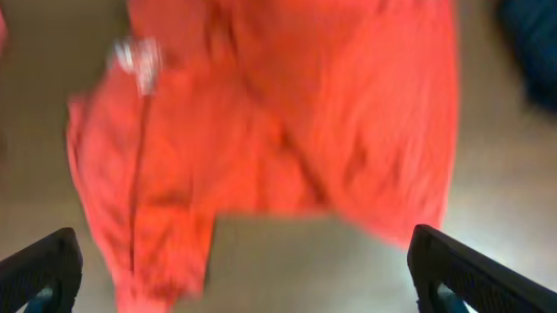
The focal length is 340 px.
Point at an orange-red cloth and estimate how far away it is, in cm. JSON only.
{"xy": [294, 122], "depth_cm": 48.9}
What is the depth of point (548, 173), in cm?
51.4
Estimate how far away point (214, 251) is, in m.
0.46
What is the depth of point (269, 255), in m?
0.46
